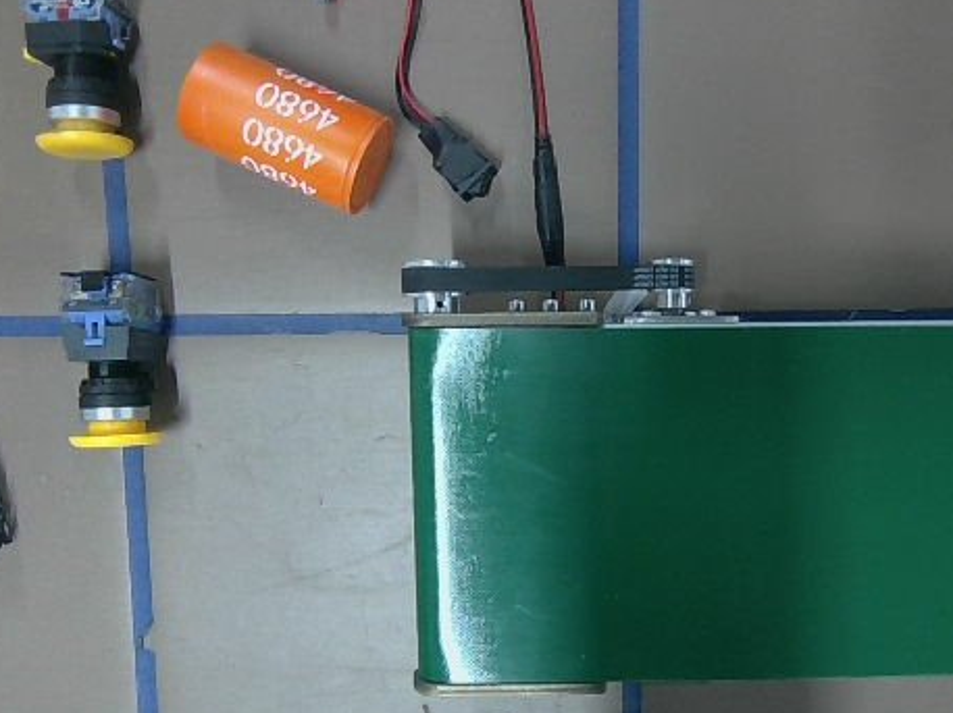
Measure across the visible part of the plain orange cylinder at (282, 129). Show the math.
True span: about 4.5 cm
Edges: (262, 175), (306, 79)
Span in the image = sqrt((306 - 262)^2 + (175 - 79)^2) = 106 px
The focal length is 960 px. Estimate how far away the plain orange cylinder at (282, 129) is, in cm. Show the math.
Distance from the camera = focal length * true span / span in the image = 960 * 4.5 / 106 = 40.8 cm
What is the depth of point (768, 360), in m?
0.389
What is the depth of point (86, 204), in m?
0.449
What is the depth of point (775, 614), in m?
0.401
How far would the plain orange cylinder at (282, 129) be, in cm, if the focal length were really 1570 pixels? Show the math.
Distance from the camera = focal length * true span / span in the image = 1570 * 4.5 / 106 = 66.7 cm
